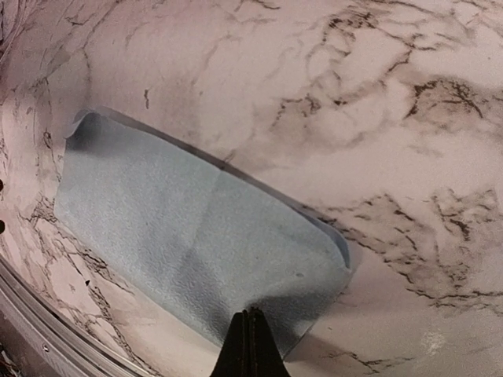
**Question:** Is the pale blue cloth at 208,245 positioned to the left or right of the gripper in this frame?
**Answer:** From the hand's current position, the pale blue cloth at 208,245 is to the left.

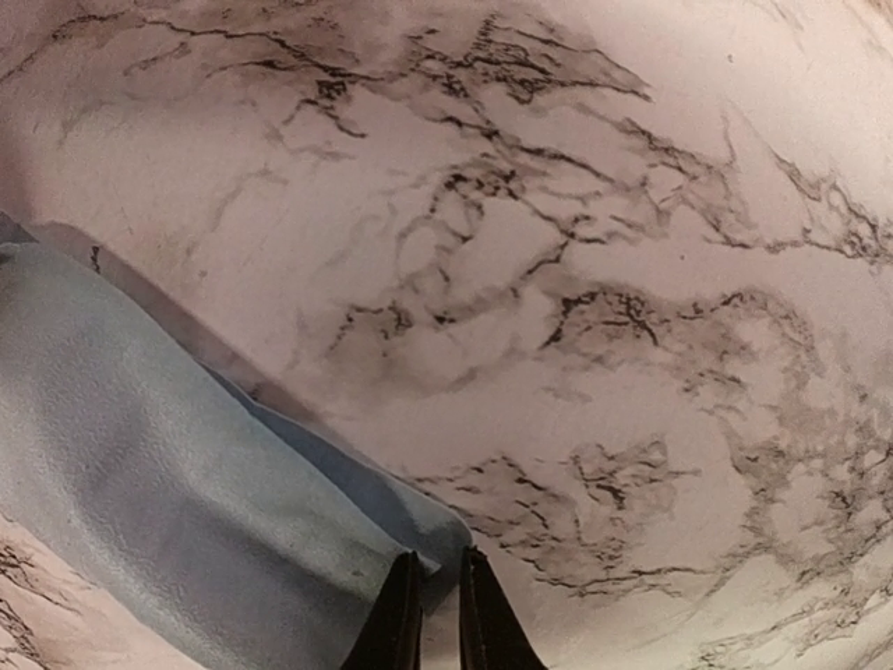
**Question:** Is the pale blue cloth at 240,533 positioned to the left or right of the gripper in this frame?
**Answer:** From the hand's current position, the pale blue cloth at 240,533 is to the left.

